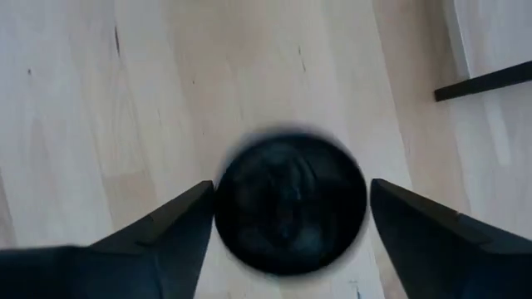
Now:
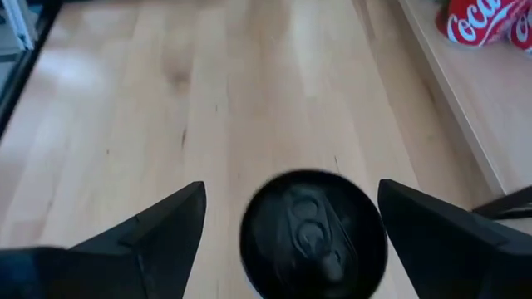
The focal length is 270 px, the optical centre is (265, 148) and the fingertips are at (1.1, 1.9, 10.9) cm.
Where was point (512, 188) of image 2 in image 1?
[478, 71]
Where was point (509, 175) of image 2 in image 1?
[479, 58]
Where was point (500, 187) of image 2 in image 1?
[467, 69]
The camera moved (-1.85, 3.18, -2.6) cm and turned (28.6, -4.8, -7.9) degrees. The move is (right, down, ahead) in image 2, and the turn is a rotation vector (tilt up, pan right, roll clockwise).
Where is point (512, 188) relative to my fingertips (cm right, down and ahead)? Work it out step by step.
Same point in image 1: (478, 71)
Lens distortion: small
Corrected for the turn = (478, 71) rotated by (-28.6, 4.8, 7.9) degrees = (520, 243)
Parallax in y = 243 - 188 = 55 px
Pixels from centre = 243 - 148 = 95 px
Depth = (focal length * move down - pixels from centre * move ahead) / parallax = (270 * 3.18 - 95 * (-2.6)) / 55 = (858.6 - (-247)) / 55 = 1105.6 / 55 = 20.1 cm
Right of the camera ≈ 18.6 cm
Down from the camera ≈ 3.0 cm
Offset = (right, down, depth) - fingertips = (18.6, 3.0, 20.1) - (1.1, 1.9, 10.9) = (17.5, 1.1, 9.2) cm
Between the fingers? no
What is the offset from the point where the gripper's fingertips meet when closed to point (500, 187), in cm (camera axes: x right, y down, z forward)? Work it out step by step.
Same point in image 1: (467, 69)
Lens distortion: small
Corrected for the turn = (467, 69) rotated by (-28.6, 4.8, 7.9) degrees = (506, 239)
Parallax in y = 239 - 187 = 52 px
Pixels from centre = 239 - 148 = 91 px
Depth = (focal length * move down - pixels from centre * move ahead) / parallax = (270 * 3.18 - 91 * (-2.6)) / 52 = (858.6 - (-236.6)) / 52 = 1095.2 / 52 = 21.1 cm
Right of the camera ≈ 18.6 cm
Down from the camera ≈ 3.1 cm
Offset = (right, down, depth) - fingertips = (18.6, 3.1, 21.1) - (1.1, 1.9, 10.9) = (17.5, 1.2, 10.2) cm
Between the fingers? no
